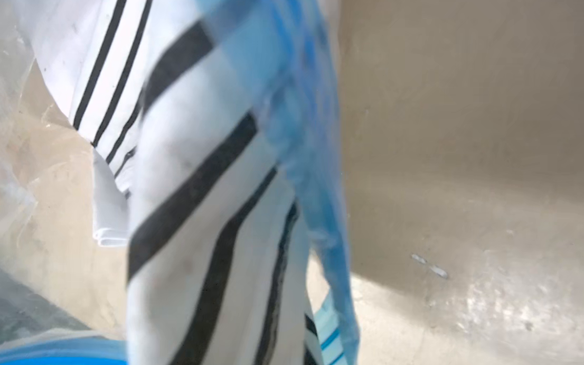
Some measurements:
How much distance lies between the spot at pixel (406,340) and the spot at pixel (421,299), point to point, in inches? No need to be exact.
About 1 in.
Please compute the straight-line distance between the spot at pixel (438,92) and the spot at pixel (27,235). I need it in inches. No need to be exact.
My estimate is 16 in.
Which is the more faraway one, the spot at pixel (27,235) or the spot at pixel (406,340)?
The spot at pixel (27,235) is the farther one.
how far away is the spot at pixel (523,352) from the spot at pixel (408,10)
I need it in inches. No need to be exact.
I'd say 6 in.
